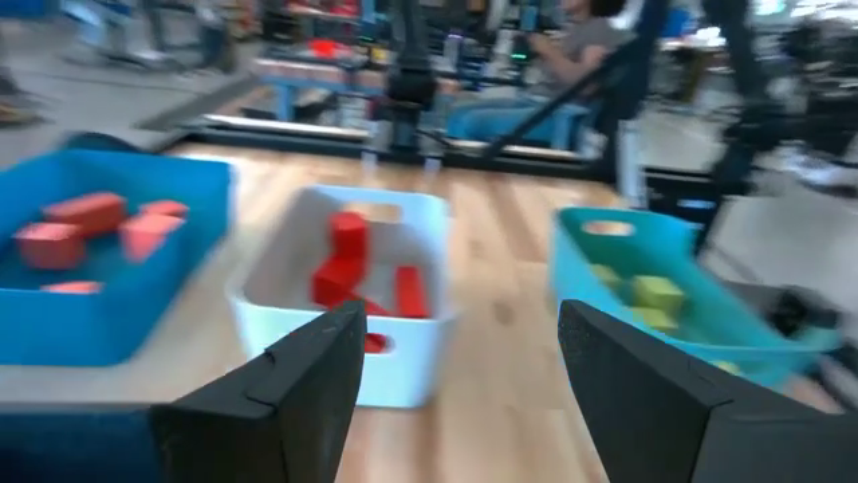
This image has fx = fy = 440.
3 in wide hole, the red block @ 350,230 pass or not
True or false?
True.
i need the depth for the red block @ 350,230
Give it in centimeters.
37.7
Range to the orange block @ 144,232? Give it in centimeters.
33.9
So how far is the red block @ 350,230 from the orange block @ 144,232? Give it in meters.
0.161
